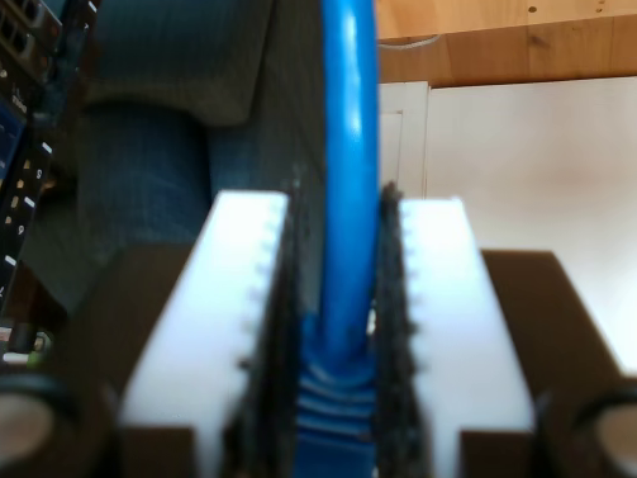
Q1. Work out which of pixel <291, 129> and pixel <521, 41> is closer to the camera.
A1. Pixel <291, 129>

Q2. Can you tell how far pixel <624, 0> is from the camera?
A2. 0.72 meters

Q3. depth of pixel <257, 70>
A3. 1.26 meters

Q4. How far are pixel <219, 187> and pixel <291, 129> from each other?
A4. 0.24 meters

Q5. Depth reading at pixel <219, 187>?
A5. 1.23 meters

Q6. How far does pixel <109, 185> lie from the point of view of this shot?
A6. 1.16 meters

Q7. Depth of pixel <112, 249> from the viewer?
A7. 1.14 meters

